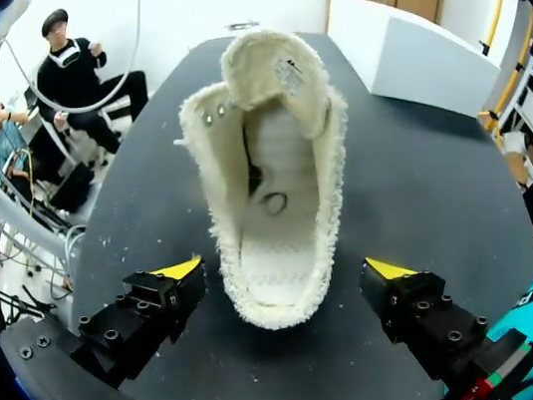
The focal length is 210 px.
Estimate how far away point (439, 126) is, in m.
0.266
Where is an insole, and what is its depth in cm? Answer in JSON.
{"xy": [279, 243], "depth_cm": 15.6}
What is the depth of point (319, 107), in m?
0.118
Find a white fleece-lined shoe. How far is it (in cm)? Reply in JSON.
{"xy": [281, 187], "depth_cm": 18.5}
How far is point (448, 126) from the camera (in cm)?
26.9
